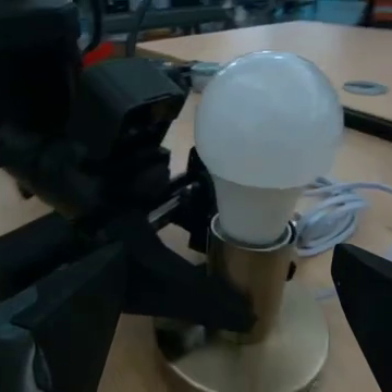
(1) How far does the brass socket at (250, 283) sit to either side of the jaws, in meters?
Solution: 0.016 meters right
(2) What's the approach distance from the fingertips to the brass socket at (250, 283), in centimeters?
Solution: 5.0 centimeters
